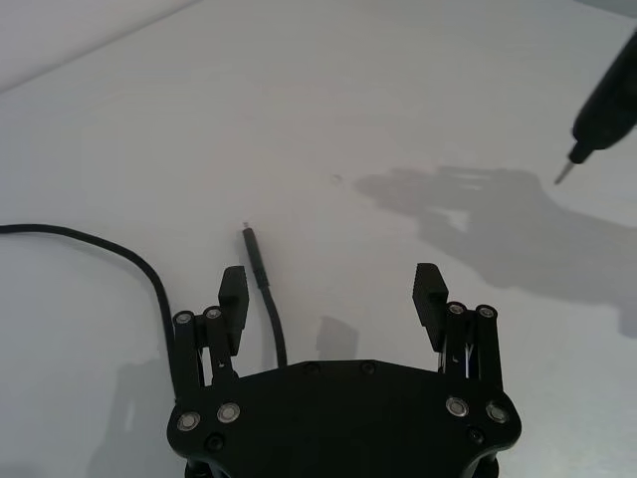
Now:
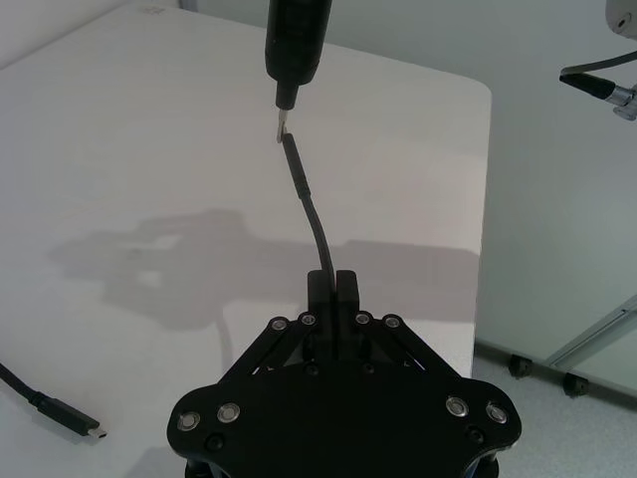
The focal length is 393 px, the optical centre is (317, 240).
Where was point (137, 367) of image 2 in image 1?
[334, 293]
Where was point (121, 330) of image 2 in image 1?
[320, 253]
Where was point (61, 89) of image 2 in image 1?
[271, 19]
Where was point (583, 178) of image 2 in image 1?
out of view
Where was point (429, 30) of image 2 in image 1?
out of view
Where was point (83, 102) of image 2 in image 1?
[290, 32]
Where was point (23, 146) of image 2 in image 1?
[237, 67]
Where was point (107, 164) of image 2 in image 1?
[311, 93]
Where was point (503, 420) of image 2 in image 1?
on the gripper
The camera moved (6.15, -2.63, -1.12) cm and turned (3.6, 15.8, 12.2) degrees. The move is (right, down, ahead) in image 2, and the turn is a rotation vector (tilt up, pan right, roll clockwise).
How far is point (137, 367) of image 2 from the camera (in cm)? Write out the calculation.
Same point in image 1: (334, 293)
Lens distortion: small
Without the rotation = (334, 293) rotated by (-3.6, -15.8, -12.2) degrees = (238, 327)
Parallax in x = 238 - 137 = 101 px
Pixels from centre = 238 - 317 = -79 px
Depth = (focal length · move right - pixels from centre · move ahead) / parallax = (393 · 6.15 - (-79) · (-1.12)) / 101 = (2416.95 - 88.48) / 101 = 2328.47 / 101 = 23.1 cm
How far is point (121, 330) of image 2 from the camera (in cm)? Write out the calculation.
Same point in image 1: (320, 253)
Lens distortion: small
Without the rotation = (320, 253) rotated by (-3.6, -15.8, -12.2) degrees = (215, 290)
Parallax in x = 215 - 121 = 94 px
Pixels from centre = 215 - 317 = -102 px
Depth = (focal length · move right - pixels from centre · move ahead) / parallax = (393 · 6.15 - (-102) · (-1.12)) / 94 = (2416.95 - 114.24) / 94 = 2302.71 / 94 = 24.5 cm
